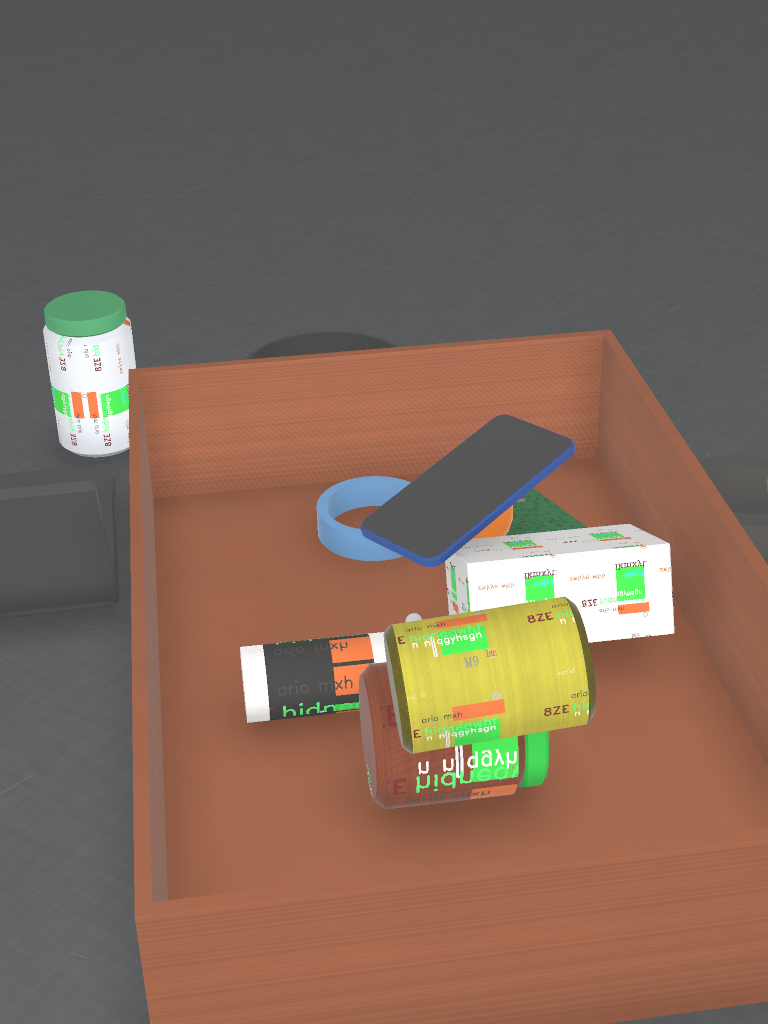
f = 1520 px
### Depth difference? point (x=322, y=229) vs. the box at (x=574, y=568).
0.8m

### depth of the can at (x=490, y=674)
0.8m

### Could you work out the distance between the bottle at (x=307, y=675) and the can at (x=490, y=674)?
0.2m

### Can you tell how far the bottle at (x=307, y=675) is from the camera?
1.0m

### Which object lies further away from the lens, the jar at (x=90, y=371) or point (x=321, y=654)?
The jar at (x=90, y=371)

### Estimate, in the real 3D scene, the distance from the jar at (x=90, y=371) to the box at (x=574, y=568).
0.5m

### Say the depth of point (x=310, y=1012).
0.8m

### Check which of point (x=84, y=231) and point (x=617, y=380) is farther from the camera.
Point (x=84, y=231)

